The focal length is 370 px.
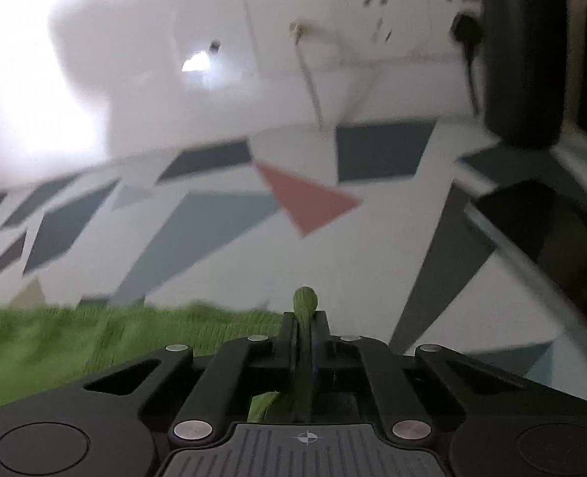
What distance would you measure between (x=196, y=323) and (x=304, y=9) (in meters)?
0.307

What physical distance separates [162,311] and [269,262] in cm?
7.2

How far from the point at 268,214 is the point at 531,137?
0.242 m

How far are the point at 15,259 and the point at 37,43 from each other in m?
0.280

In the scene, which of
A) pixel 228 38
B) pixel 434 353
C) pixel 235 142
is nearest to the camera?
pixel 434 353

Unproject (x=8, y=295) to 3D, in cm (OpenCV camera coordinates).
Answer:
(-26.0, 5.4, 26.0)

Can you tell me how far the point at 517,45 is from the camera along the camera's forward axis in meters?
0.234

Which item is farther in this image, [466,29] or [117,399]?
[466,29]

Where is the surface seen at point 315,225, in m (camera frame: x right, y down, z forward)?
(0.015, -0.009, 0.249)

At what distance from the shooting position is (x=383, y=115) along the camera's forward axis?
0.370 metres

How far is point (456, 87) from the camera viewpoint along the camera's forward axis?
1.112 ft

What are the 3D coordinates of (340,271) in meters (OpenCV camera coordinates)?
(0.027, 0.019, 0.211)

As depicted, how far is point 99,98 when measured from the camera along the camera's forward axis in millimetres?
392

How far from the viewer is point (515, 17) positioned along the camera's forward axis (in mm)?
220

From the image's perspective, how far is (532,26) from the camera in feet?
0.707

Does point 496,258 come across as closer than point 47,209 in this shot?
Yes

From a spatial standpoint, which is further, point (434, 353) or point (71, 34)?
point (71, 34)

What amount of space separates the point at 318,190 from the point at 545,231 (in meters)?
0.168

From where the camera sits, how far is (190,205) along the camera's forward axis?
1.011 ft

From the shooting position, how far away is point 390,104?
1.188ft

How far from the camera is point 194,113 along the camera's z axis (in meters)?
0.395

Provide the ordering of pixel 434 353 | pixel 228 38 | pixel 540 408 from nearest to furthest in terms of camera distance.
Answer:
pixel 540 408, pixel 434 353, pixel 228 38

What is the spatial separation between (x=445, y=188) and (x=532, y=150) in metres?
0.110
